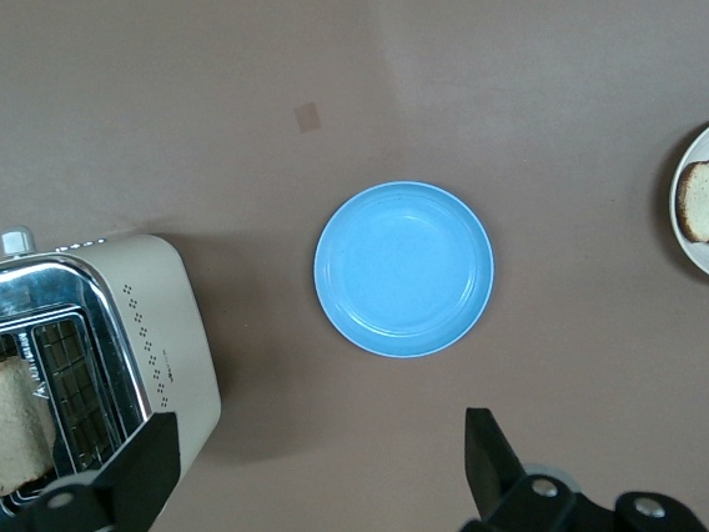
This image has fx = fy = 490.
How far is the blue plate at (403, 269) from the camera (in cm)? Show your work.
Real size ≈ 19.8 cm
Edge pixels: (315, 269), (493, 269)
Size in pixels = 493 - 315 = 178 px
Depth = focal length · real size / size in pixels = 490 · 19.8 / 178 = 54.5 cm
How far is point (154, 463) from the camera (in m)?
0.13
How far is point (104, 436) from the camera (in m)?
0.42
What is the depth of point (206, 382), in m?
0.52
